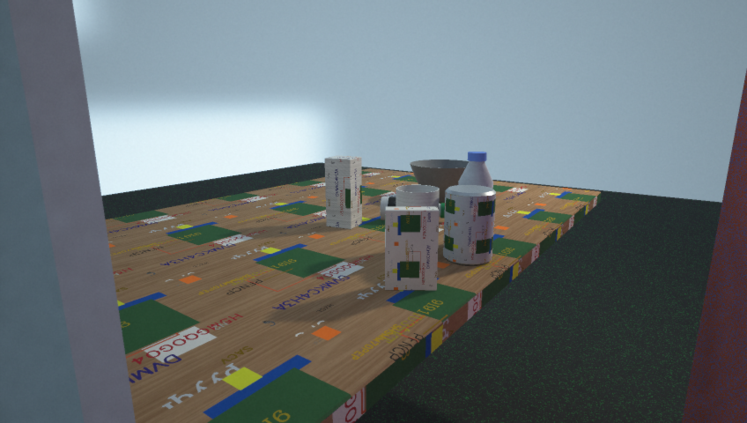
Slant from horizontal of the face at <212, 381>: 0 deg
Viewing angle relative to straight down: 76 deg
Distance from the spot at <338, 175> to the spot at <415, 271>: 329 mm
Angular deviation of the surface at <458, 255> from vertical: 0 deg
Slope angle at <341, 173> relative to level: 90 deg
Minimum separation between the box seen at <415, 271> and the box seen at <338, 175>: 270 mm
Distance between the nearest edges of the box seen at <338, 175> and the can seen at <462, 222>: 214 mm
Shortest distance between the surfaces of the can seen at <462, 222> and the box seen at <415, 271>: 80 mm
